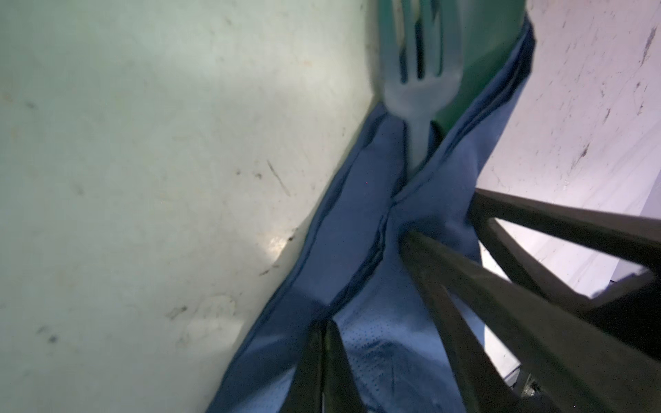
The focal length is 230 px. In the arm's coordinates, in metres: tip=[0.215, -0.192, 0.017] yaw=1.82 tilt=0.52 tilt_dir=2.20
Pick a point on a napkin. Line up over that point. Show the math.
Napkin: at (357, 221)
Going straight down, the gripper lands at: (316, 328)
Offset right in the image ≈ 0.015 m
Offset up in the image ≈ 0.045 m
Image right, in the arm's axes = (cos(yaw), sin(yaw)) = (cos(1.82), sin(1.82)) = (-0.247, 0.969)
Image up, in the arm's axes = (-sin(yaw), cos(yaw)) = (-0.969, -0.247)
Move = offset right × image right + offset up × image up = 0.015 × (-0.247, 0.969) + 0.045 × (-0.969, -0.247) = (-0.047, 0.003) m
Target = tip + move = (0.215, -0.192) + (-0.047, 0.003) = (0.168, -0.189) m
Distance to move = √((-0.047)² + 0.003²) = 0.047 m
Lined up already (within 0.02 m)? 0.047 ≥ 0.02, so no
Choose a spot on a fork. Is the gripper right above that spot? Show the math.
Fork: at (418, 82)
Going straight down, the gripper lands at: (316, 328)
Offset right in the image ≈ 0.030 m
Offset up in the image ≈ 0.089 m
Image right, in the arm's axes = (cos(yaw), sin(yaw)) = (cos(1.82), sin(1.82)) = (-0.247, 0.969)
Image up, in the arm's axes = (-sin(yaw), cos(yaw)) = (-0.969, -0.247)
Move = offset right × image right + offset up × image up = 0.030 × (-0.247, 0.969) + 0.089 × (-0.969, -0.247) = (-0.094, 0.007) m
Target = tip + move = (0.215, -0.192) + (-0.094, 0.007) = (0.121, -0.185) m
Distance to move = √((-0.094)² + 0.007²) = 0.094 m
Lined up (within 0.02 m)? 0.094 ≥ 0.02, so no
